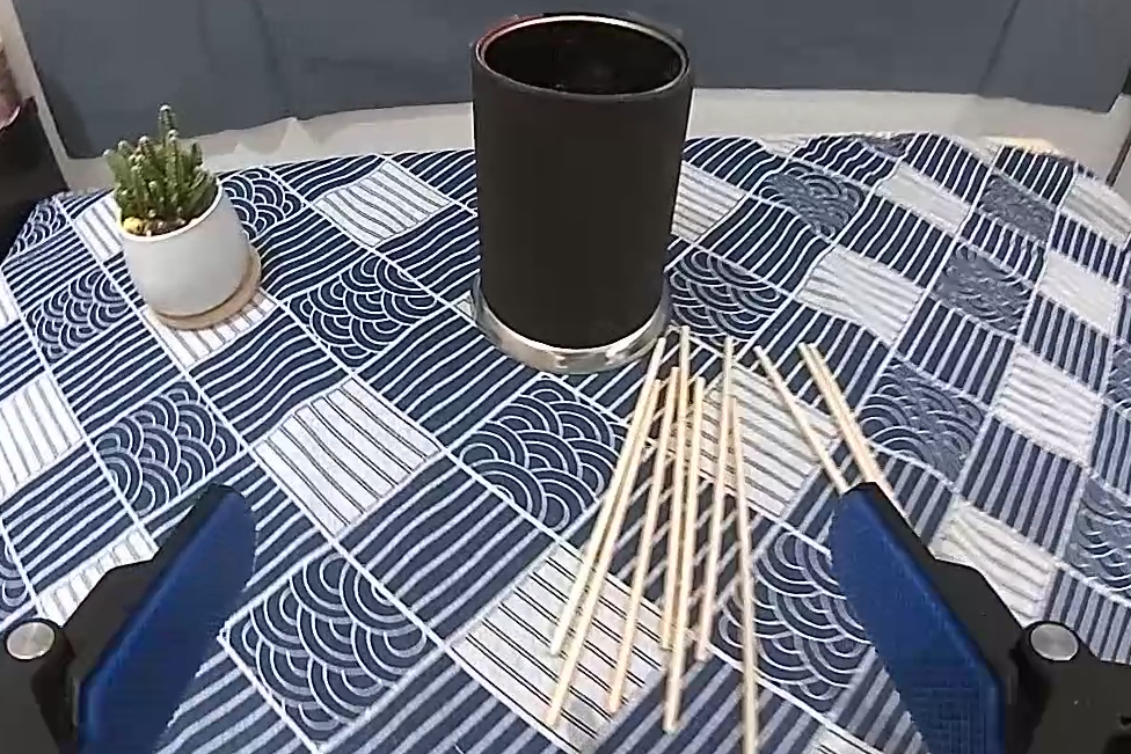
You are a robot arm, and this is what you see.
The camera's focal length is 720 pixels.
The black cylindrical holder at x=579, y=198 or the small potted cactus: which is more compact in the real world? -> The small potted cactus
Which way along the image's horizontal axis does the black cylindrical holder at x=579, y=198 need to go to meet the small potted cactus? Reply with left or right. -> Left
